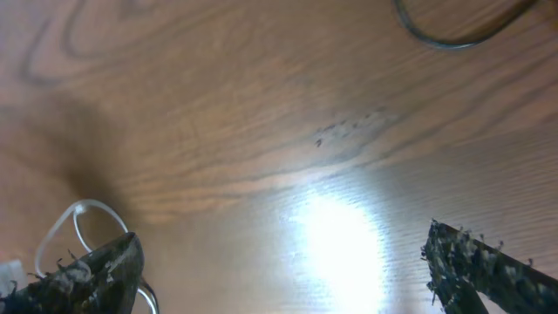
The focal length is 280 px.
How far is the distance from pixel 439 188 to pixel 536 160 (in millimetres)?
78

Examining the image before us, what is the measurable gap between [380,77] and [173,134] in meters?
0.238

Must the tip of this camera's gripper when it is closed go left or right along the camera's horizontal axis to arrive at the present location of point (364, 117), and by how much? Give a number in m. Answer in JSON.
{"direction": "right", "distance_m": 0.084}

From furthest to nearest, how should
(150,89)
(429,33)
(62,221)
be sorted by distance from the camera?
1. (62,221)
2. (150,89)
3. (429,33)

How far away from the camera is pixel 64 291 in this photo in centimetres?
6.2

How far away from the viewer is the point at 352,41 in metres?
0.255

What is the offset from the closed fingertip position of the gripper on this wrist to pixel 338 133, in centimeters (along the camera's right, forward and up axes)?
(6.2, 18.7, 5.7)

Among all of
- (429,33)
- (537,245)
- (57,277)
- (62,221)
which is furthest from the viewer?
(62,221)

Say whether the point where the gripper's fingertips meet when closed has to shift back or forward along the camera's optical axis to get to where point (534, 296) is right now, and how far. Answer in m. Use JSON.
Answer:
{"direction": "back", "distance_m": 0.038}

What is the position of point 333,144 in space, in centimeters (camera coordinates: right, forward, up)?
(5.8, 28.7, 1.2)

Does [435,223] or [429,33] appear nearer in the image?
[429,33]

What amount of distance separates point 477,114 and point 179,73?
11.64 inches

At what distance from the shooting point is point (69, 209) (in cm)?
43.3

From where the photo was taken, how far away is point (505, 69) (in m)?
0.228

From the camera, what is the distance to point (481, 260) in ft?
0.232

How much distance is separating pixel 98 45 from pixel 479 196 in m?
0.439

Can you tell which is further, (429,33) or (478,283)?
(429,33)

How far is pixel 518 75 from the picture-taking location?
8.94 inches

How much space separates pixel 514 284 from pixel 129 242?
10.1 cm

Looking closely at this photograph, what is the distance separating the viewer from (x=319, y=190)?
0.306 metres

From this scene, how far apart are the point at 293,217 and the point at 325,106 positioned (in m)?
0.131

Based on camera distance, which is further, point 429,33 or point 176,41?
point 176,41

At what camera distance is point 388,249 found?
303 millimetres

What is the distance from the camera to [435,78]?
0.244 metres

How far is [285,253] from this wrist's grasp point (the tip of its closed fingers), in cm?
26.2

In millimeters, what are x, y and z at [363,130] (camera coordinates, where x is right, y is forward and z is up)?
(84, 275, 25)

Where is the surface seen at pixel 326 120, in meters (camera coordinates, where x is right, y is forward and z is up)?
(0.050, 0.282, 0.035)
